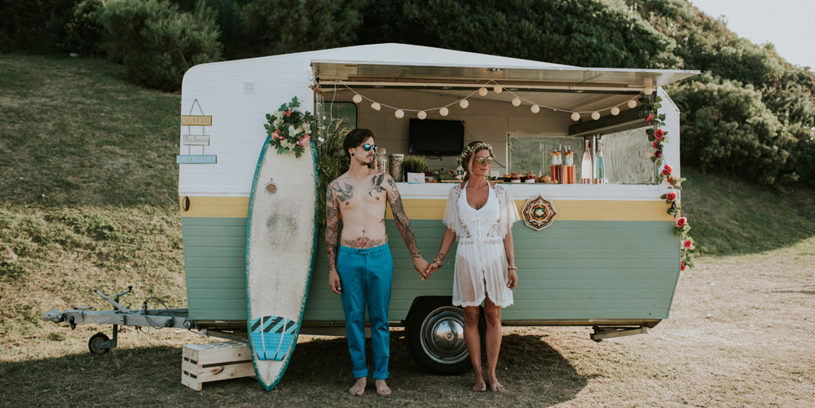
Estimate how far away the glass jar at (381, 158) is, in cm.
514.5
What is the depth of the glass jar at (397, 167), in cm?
540.6
